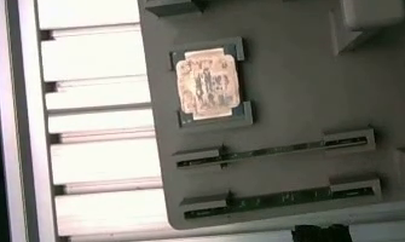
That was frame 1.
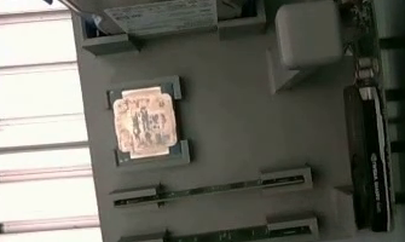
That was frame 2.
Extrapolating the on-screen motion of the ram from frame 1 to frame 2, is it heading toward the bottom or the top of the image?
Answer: the bottom
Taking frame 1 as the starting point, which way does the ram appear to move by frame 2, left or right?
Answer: left
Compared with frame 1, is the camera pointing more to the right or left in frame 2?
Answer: right
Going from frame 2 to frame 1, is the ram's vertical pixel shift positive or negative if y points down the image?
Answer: negative
